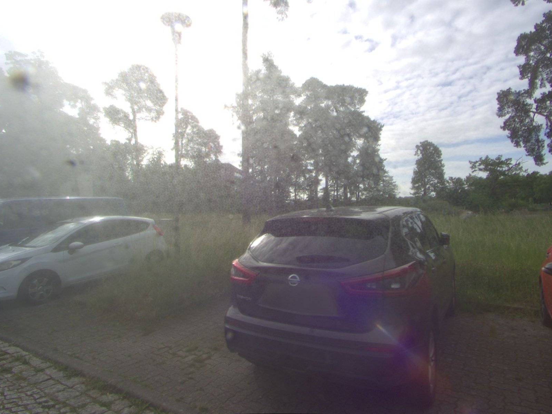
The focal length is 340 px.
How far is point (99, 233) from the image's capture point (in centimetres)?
817

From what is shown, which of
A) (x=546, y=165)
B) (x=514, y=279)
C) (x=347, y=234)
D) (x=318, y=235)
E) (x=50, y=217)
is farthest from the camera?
(x=546, y=165)

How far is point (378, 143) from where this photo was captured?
46.9 meters

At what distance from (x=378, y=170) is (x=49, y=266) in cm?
4483

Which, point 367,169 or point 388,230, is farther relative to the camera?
point 367,169

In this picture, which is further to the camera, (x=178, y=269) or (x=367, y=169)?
(x=367, y=169)

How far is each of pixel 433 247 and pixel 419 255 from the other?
3.19ft

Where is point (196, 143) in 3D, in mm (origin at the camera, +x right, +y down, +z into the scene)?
(-16564, -12755, 71076)

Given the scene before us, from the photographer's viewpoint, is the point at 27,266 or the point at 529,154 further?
the point at 529,154

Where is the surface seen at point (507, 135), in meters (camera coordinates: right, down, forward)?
(27.10, -8.03, 39.48)

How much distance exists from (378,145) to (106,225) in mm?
45333

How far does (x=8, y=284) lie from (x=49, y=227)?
1.90m

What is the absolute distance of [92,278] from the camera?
688 centimetres

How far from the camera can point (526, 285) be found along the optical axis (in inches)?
217

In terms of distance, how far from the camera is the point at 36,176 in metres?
40.1

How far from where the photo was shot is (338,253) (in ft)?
13.6

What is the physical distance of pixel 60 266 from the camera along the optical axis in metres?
6.32

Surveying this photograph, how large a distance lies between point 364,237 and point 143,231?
643cm

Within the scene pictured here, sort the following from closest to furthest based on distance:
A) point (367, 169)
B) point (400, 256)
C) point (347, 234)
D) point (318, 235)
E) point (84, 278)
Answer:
point (400, 256), point (347, 234), point (318, 235), point (84, 278), point (367, 169)

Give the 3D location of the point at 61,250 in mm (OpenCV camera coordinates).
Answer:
(-4013, 781, 6362)

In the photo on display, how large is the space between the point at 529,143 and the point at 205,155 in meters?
49.4

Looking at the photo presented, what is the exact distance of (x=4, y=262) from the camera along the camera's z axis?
18.9ft

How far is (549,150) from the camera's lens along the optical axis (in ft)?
121
